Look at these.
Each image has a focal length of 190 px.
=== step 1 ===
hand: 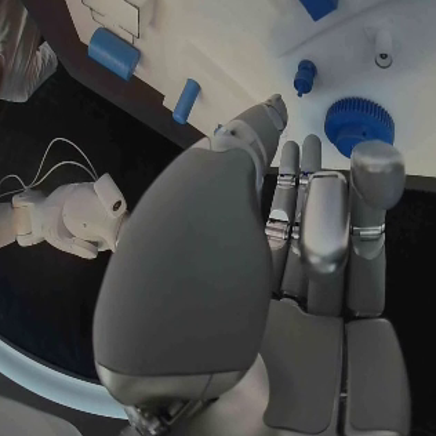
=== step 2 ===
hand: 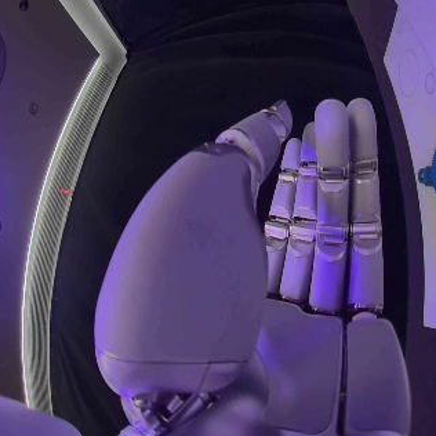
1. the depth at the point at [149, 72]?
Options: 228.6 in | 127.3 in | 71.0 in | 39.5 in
39.5 in
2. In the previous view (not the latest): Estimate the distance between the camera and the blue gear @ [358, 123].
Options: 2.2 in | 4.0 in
4.0 in
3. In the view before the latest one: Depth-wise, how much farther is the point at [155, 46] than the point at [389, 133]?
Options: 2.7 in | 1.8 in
2.7 in
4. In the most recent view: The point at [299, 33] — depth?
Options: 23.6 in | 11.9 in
23.6 in
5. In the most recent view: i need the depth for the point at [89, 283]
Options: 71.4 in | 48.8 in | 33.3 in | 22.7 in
33.3 in
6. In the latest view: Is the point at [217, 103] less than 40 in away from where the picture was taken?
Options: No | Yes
Yes
